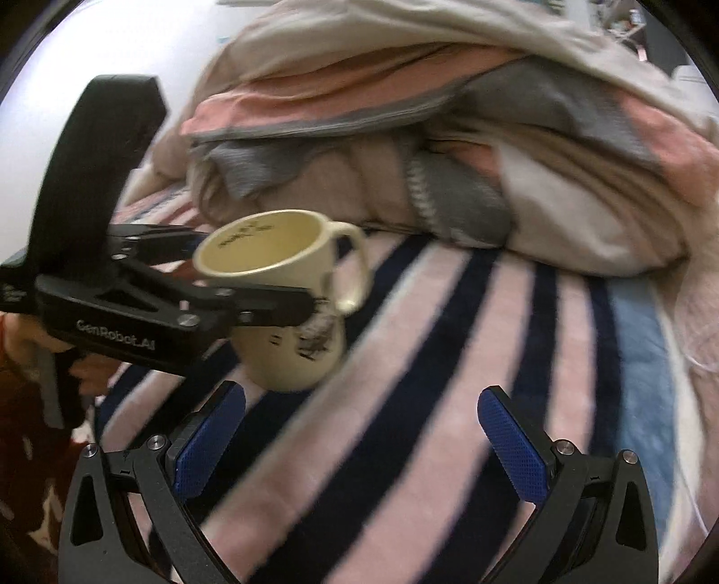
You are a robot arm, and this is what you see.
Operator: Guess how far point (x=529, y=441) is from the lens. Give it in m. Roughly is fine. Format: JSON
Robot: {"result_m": 0.07}
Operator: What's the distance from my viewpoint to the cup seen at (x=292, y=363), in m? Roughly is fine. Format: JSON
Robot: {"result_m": 0.16}
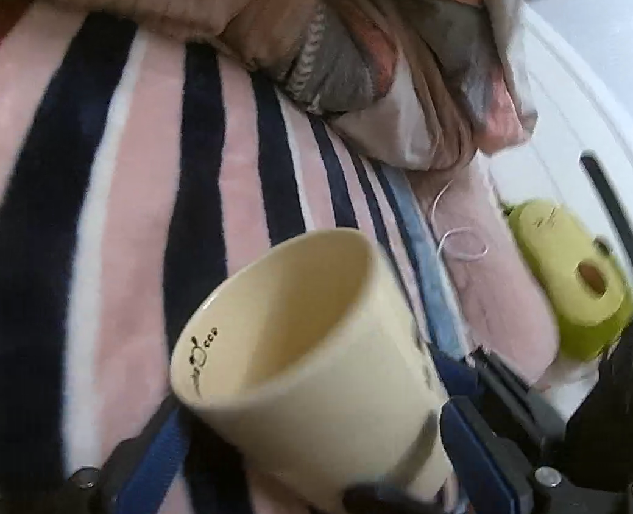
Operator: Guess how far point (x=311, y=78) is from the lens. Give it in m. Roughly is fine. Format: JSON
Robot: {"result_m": 0.30}
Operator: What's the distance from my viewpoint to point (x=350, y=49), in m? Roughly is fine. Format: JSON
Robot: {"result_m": 0.30}
